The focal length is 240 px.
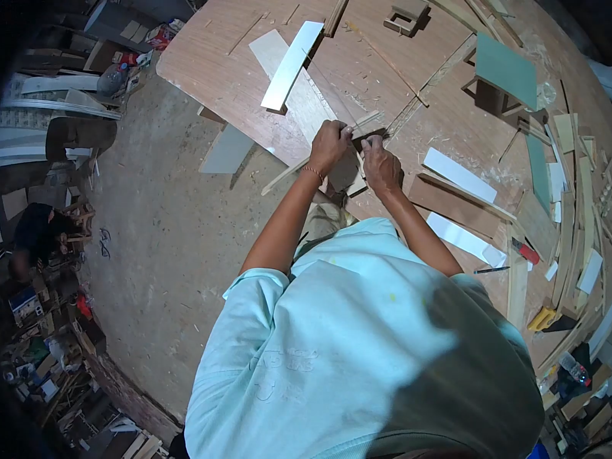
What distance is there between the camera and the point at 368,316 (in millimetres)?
221

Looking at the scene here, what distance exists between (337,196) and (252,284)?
0.300 metres

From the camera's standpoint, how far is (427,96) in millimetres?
426

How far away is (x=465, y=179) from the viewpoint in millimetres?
428

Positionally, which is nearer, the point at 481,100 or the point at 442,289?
the point at 442,289

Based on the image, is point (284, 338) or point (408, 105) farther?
point (408, 105)

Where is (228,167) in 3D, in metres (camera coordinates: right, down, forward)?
(-0.495, -0.384, 1.390)

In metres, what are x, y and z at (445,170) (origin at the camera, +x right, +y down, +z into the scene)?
(0.295, -0.132, 0.433)

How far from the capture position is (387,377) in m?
0.164

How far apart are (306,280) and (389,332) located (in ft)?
0.374

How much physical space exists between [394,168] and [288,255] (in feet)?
0.835

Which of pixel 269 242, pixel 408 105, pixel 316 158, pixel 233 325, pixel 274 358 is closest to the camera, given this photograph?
pixel 274 358

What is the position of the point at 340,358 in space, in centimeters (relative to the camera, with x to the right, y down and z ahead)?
(2.9, 11.8, 19.1)

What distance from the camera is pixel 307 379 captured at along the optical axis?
17.6 cm

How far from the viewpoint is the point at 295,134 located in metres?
0.504

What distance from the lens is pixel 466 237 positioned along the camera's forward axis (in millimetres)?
459

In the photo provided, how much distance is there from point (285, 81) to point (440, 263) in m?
0.491

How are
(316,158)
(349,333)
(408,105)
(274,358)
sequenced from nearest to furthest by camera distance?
(274,358), (349,333), (316,158), (408,105)

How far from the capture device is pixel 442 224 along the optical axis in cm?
46.8

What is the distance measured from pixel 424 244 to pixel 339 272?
17.8 cm

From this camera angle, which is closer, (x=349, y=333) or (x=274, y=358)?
(x=274, y=358)

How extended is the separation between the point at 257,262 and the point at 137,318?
242.9 centimetres

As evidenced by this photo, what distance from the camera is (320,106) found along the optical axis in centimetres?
46.2
